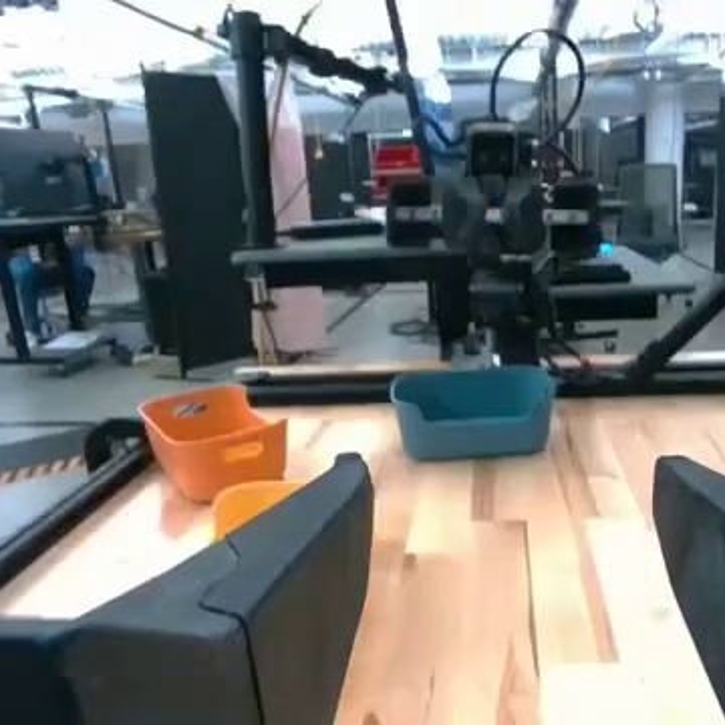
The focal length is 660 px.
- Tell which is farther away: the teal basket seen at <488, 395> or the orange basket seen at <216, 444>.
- It would be the teal basket.
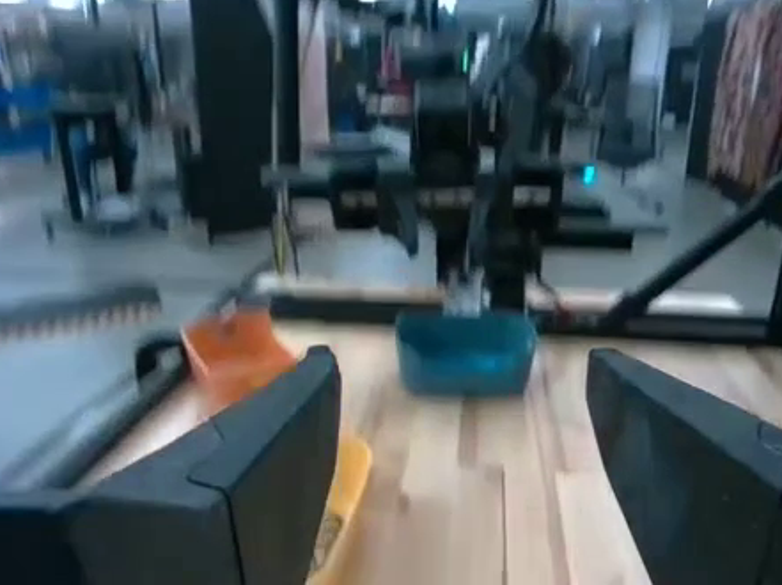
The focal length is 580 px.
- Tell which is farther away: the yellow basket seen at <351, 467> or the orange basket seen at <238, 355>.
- It would be the orange basket.
